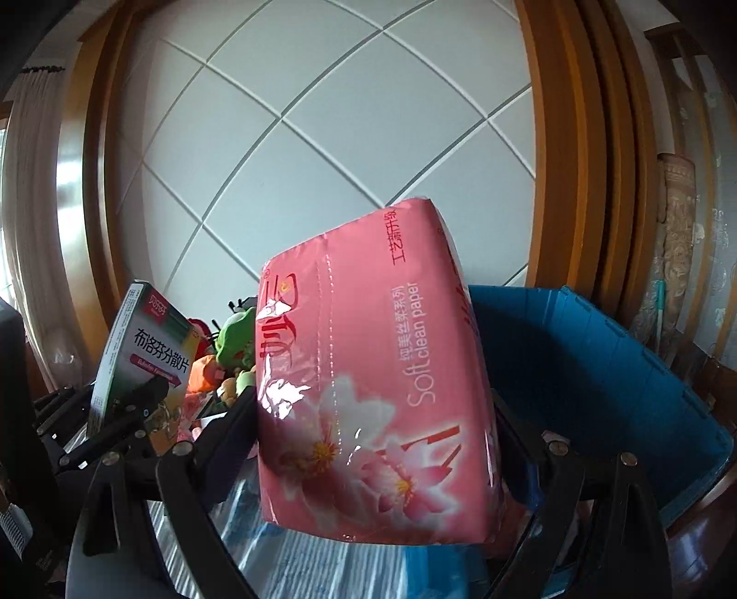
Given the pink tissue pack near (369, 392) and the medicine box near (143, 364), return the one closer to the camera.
The pink tissue pack.
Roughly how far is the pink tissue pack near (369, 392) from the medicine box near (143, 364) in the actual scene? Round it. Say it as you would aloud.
Seventeen centimetres.
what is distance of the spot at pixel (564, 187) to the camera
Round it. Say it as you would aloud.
Fifty-eight centimetres.
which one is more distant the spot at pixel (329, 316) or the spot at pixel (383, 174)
The spot at pixel (383, 174).
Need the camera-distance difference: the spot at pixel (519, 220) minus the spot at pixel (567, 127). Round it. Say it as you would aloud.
Twenty-three centimetres.
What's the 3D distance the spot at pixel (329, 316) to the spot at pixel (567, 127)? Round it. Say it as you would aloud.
Eighty-six centimetres.
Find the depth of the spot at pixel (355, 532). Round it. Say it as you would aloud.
Seven centimetres.
